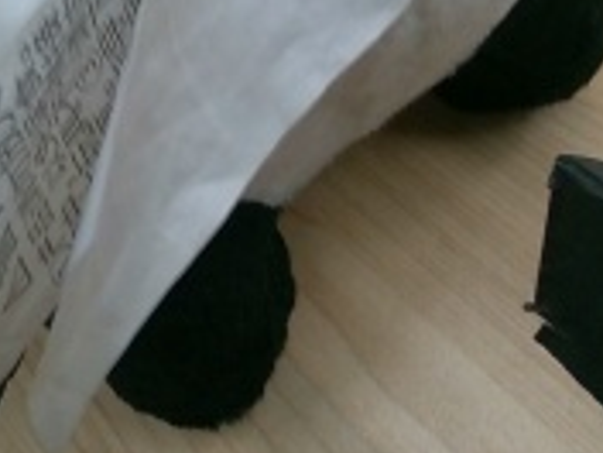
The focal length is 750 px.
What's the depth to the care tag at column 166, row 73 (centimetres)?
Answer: 9.0 centimetres.
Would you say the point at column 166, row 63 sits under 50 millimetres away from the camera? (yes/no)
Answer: No.
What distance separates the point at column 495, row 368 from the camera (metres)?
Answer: 0.176 metres.
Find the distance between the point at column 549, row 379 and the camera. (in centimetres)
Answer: 17.5 centimetres.
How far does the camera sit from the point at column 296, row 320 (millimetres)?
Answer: 182 millimetres.
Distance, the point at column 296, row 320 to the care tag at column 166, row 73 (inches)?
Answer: 4.0 inches.
